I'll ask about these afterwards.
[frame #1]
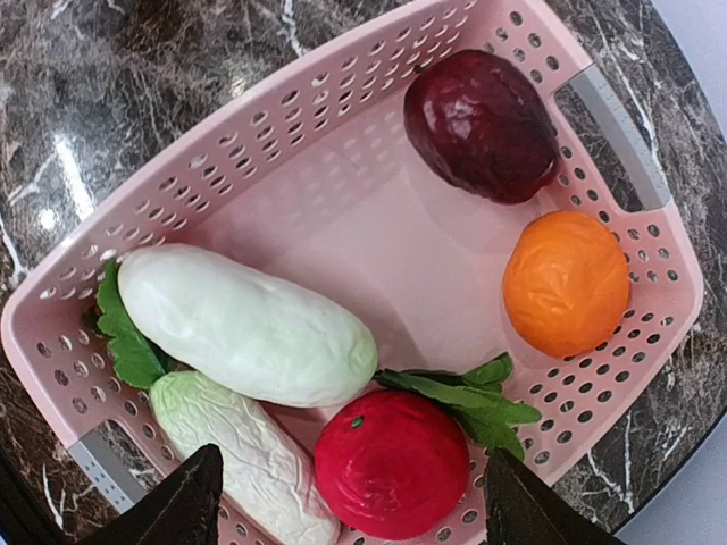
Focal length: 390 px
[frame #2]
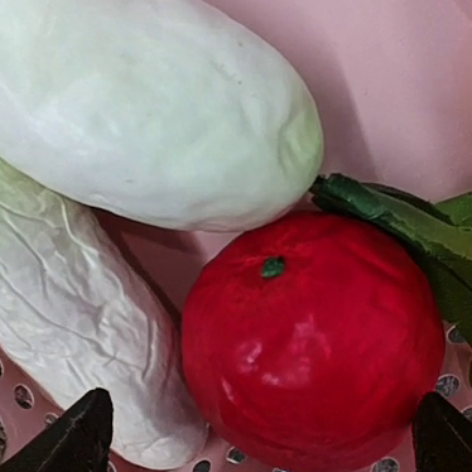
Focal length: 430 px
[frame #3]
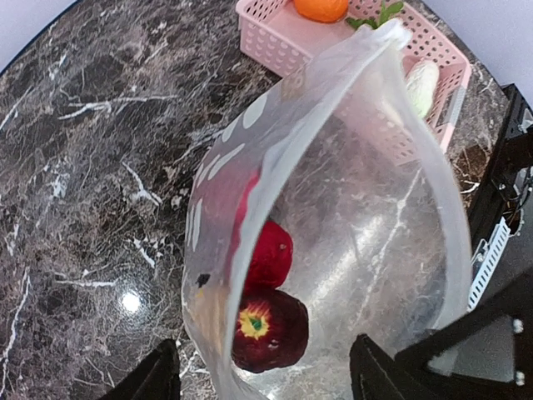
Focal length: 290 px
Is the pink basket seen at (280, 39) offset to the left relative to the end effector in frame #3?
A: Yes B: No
B: No
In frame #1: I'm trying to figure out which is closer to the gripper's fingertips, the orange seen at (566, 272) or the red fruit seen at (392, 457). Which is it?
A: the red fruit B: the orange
A: the red fruit
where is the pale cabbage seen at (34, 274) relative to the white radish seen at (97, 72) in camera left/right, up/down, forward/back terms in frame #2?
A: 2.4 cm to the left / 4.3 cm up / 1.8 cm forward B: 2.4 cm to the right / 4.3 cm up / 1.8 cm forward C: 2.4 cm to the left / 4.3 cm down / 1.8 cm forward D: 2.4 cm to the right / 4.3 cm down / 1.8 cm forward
C: 2.4 cm to the left / 4.3 cm down / 1.8 cm forward
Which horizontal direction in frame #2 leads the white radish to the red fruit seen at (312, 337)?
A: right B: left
A: right
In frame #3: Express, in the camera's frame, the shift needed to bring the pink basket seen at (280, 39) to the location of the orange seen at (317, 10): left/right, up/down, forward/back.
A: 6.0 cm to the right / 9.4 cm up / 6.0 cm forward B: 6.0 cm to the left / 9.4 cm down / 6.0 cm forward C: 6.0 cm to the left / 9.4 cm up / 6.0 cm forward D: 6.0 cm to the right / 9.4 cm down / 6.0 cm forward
A: 6.0 cm to the right / 9.4 cm up / 6.0 cm forward
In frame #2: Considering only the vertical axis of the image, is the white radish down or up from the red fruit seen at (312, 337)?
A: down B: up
B: up
